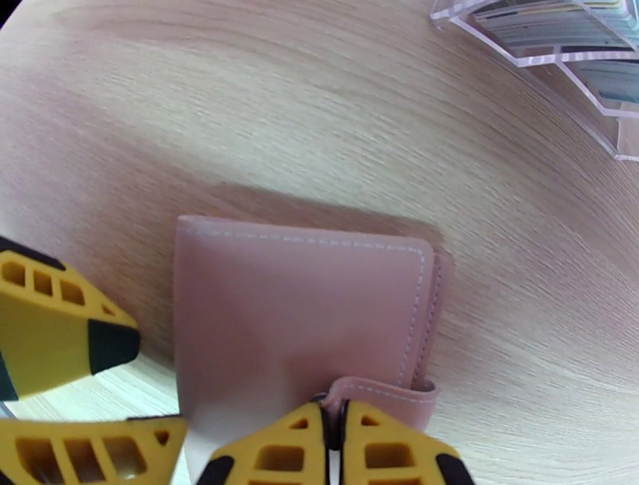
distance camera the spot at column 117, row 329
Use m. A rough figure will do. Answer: ~0.09 m
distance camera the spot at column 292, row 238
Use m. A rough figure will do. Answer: ~0.09 m
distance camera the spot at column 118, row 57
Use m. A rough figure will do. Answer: ~0.09 m
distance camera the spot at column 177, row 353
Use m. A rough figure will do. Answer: ~0.10 m
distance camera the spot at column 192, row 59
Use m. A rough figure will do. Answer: ~0.09 m
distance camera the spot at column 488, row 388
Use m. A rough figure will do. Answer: ~0.11 m
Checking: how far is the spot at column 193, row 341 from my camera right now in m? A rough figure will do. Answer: ~0.09 m
